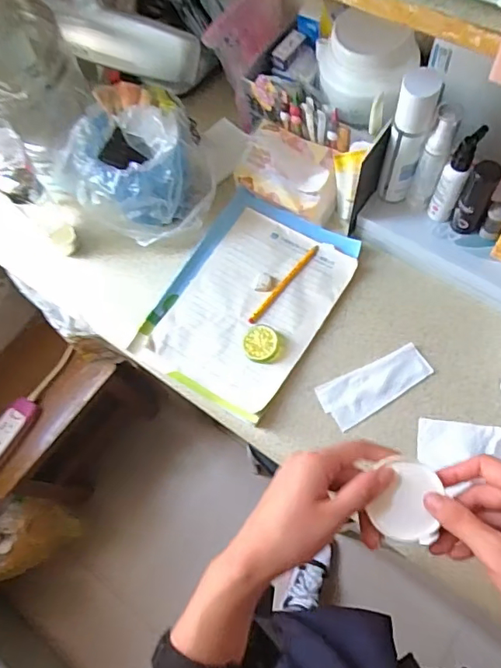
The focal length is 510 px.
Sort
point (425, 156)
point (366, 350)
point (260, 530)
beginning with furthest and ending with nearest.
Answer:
point (366, 350), point (425, 156), point (260, 530)

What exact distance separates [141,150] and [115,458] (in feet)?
2.927

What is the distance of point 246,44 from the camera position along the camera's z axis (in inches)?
28.13

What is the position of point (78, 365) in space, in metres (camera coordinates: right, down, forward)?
(-0.353, 0.065, 1.054)

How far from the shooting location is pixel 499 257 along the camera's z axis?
63.5 cm

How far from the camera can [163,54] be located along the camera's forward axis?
69.9 cm

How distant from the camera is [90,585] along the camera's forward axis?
1.315m

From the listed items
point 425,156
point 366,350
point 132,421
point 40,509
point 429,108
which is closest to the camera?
point 429,108

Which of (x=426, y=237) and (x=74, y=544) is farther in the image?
(x=74, y=544)

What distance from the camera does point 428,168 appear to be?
0.604m

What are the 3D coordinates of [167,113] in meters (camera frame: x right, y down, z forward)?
(-0.104, -0.276, 0.642)

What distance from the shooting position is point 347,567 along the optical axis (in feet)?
4.101

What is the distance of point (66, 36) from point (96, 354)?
51.5 cm

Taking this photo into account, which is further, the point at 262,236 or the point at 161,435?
the point at 161,435

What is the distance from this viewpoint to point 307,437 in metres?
0.634

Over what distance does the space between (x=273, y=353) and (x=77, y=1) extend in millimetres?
544

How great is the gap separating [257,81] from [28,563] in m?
1.148

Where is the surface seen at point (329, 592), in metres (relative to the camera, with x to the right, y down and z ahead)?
(0.190, 0.619, 1.234)

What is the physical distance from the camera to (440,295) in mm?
677

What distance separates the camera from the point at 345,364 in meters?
0.660

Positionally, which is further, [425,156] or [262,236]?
[262,236]

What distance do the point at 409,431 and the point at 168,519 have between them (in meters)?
0.938

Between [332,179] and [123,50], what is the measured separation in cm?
34.4
